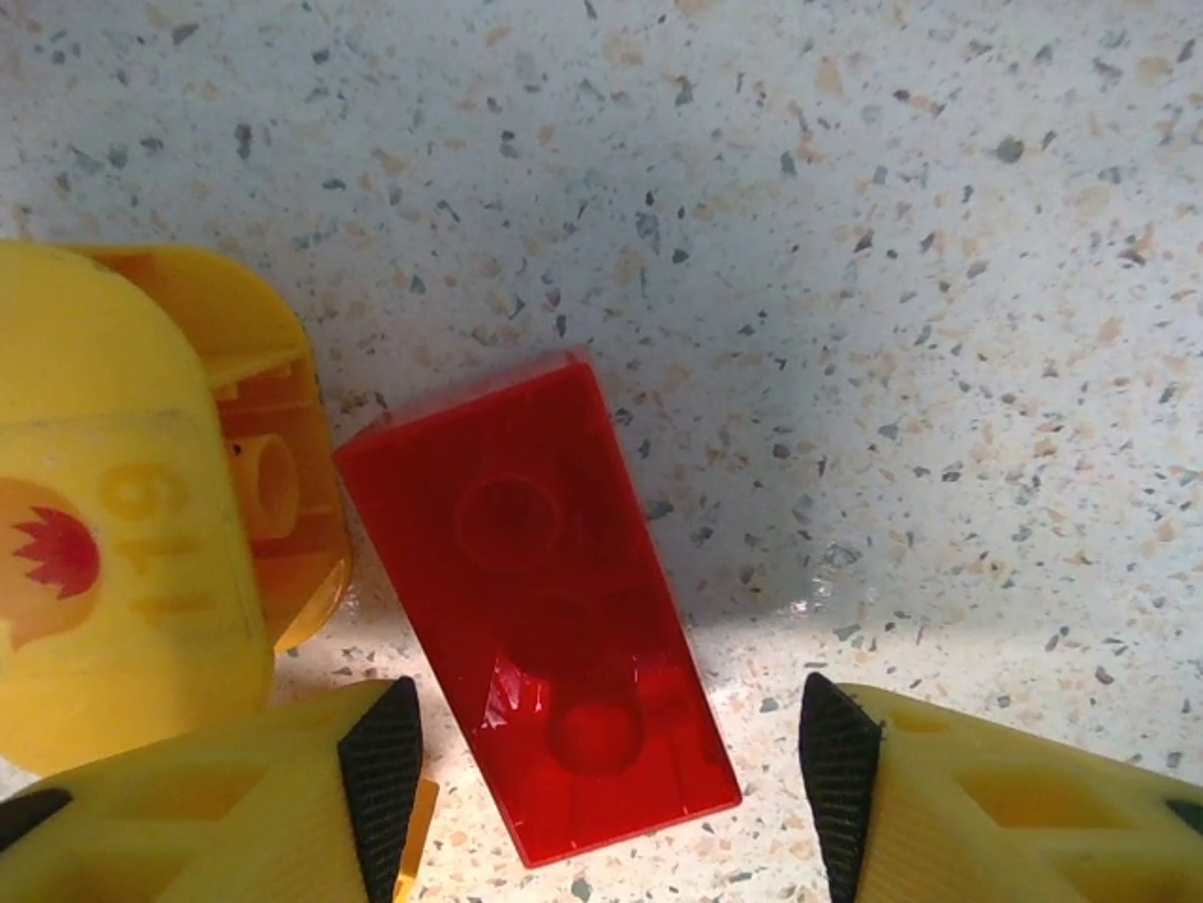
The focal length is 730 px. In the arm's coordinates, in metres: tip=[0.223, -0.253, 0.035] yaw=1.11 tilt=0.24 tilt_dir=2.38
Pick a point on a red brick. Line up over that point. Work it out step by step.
Red brick: at (536, 602)
Going straight down, the gripper lands at: (610, 712)
Gap right in the picture ~ -0.009 m
Gap up in the picture ~ 0.016 m
Picture right, in the arm's axes = (cos(yaw), sin(yaw)) = (cos(1.11), sin(1.11)) = (0.445, 0.896)
Picture up, in the arm's axes = (-sin(yaw), cos(yaw)) = (-0.896, 0.445)
Move = gap right * picture right + gap up * picture up = -0.009 * (0.445, 0.896) + 0.016 * (-0.896, 0.445) = (-0.018, -0.001) m
New position = tip + move = (0.223, -0.253) + (-0.018, -0.001) = (0.205, -0.254) m
Length of the move = sqrt((-0.018)**2 + (-0.001)**2) = 0.018 m
Lined up before moving (within 0.02 m)? 0.018 < 0.02, so yes
